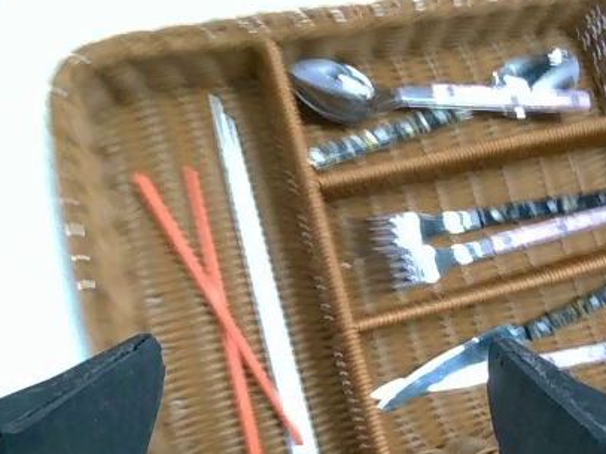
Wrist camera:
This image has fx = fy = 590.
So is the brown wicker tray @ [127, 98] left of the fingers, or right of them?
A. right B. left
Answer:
B
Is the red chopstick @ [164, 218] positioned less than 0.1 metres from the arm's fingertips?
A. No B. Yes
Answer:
A
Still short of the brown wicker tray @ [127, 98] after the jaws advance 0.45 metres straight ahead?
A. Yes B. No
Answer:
B
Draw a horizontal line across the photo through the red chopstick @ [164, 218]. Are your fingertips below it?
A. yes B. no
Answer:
A
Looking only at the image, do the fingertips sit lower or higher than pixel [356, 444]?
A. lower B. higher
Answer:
B
